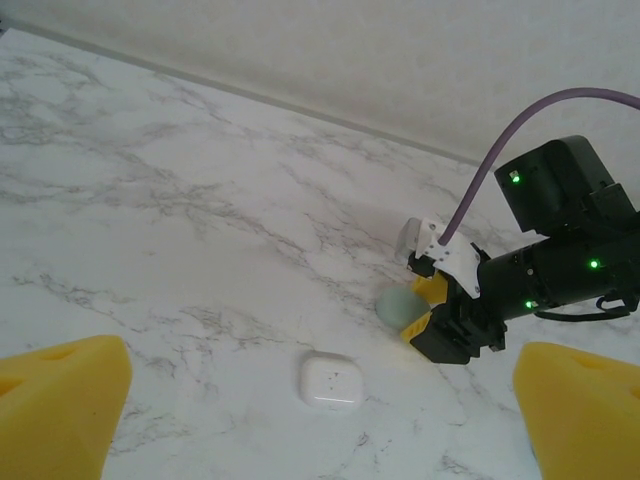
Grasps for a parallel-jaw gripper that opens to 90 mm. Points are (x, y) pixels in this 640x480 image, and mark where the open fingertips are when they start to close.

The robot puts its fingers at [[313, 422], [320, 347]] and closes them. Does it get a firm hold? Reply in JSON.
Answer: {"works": true}

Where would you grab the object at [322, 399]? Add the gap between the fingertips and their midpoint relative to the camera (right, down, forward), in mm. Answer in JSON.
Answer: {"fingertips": [[329, 422], [330, 350]], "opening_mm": 65, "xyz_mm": [12, 136, 364]}

